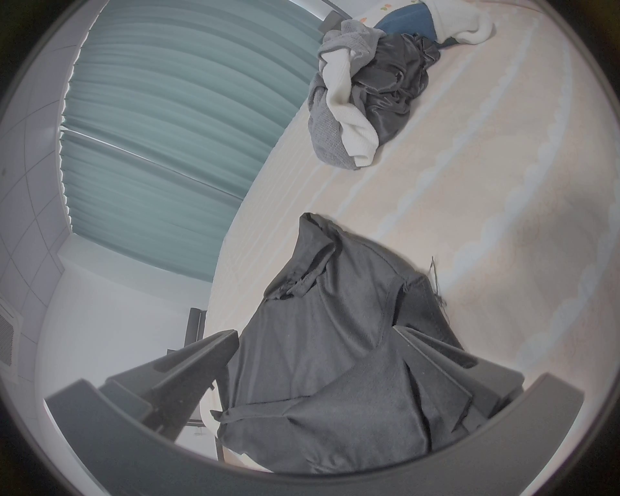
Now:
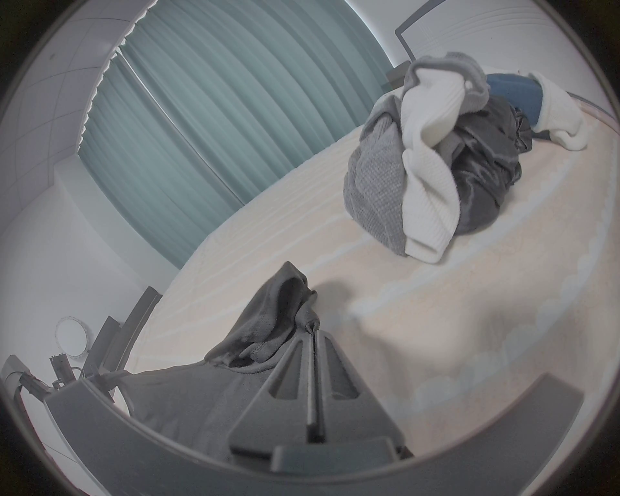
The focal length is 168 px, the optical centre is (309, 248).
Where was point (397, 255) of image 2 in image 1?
[355, 170]
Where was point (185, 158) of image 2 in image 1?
[173, 183]
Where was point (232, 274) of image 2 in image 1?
[261, 243]
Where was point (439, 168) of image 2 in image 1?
[351, 114]
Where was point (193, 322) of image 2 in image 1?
[246, 291]
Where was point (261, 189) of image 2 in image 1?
[252, 179]
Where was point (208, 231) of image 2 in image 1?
[221, 236]
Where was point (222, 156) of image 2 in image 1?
[205, 166]
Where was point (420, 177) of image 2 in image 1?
[345, 122]
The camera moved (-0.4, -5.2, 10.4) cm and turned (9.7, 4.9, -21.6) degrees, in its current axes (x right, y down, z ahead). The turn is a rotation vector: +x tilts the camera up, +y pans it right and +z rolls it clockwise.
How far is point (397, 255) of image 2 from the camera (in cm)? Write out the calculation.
In image 1: (355, 170)
Lens distortion: too large to triangulate
Estimated depth ≈ 14.3 cm
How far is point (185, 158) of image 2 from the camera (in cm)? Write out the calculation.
In image 1: (173, 183)
Lens distortion: too large to triangulate
Estimated depth ≈ 119.8 cm
